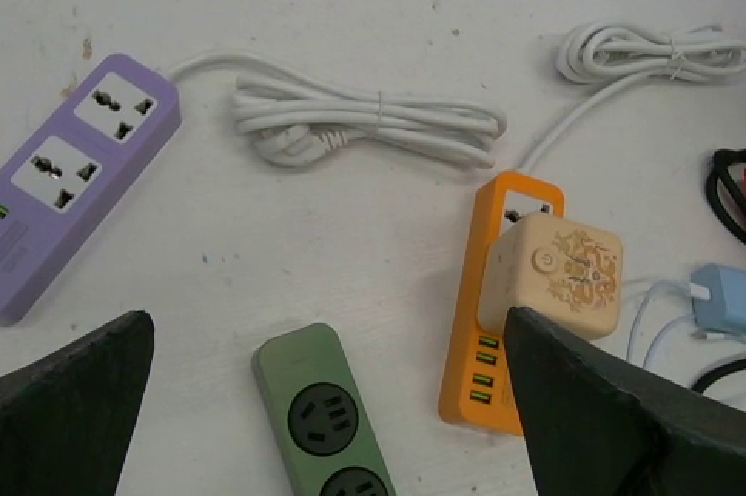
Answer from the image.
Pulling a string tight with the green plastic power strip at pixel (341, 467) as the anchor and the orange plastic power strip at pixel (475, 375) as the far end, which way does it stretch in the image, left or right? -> Right.
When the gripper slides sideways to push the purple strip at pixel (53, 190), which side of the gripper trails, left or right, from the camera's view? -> Right.
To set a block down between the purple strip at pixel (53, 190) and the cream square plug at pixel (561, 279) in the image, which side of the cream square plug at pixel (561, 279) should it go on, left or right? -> Left.
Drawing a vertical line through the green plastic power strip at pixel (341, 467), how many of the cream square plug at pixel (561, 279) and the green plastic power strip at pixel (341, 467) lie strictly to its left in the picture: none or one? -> None.
